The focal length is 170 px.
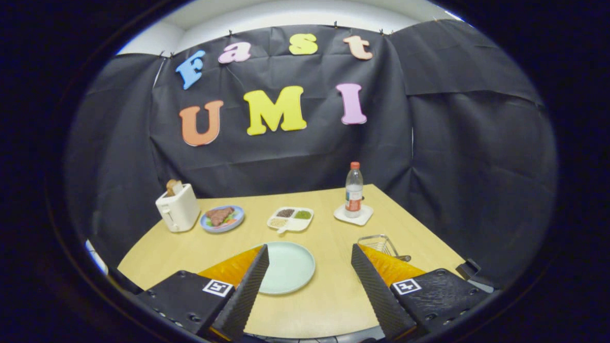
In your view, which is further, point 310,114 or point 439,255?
point 310,114

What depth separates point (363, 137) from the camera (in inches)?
39.31

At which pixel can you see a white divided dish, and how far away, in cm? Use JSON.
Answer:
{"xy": [290, 218], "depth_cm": 60.6}

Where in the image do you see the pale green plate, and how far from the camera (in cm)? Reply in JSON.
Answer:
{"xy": [289, 267], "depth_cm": 35.5}

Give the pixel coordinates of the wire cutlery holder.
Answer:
(377, 243)

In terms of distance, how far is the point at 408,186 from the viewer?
3.306 ft

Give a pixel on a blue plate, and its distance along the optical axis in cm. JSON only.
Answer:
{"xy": [222, 218], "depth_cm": 58.2}

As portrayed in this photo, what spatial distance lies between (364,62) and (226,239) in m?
1.384

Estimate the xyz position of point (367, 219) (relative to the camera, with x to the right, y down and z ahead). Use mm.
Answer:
(224, 197, 544)

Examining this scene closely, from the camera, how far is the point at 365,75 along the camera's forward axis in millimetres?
865

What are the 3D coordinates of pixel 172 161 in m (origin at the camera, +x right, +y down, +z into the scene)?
(-0.879, -0.084, 0.836)

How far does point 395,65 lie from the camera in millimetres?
815

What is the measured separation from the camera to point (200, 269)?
0.314 m

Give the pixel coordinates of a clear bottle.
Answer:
[354,191]

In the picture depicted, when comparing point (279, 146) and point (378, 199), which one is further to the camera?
point (279, 146)

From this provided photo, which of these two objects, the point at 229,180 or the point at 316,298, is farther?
the point at 229,180

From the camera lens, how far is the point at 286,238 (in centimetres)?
50.4

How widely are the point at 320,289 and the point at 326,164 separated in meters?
0.817

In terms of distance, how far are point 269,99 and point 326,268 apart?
0.978 meters

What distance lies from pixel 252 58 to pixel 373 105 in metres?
0.882

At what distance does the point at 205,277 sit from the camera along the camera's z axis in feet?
0.226

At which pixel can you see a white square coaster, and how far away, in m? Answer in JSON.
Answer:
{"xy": [358, 221], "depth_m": 0.547}

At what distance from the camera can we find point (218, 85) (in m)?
0.803
